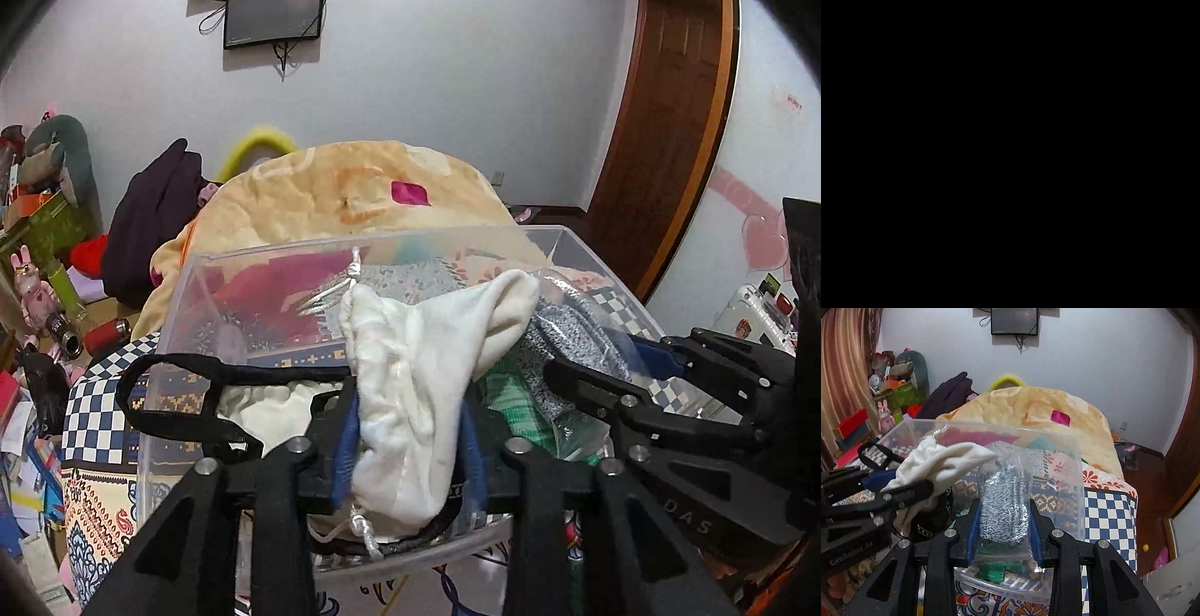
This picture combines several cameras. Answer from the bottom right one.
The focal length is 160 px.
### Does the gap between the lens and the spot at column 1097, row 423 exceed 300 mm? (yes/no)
Yes

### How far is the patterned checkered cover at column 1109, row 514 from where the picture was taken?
170 mm

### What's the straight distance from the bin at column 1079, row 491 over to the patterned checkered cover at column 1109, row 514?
108 mm

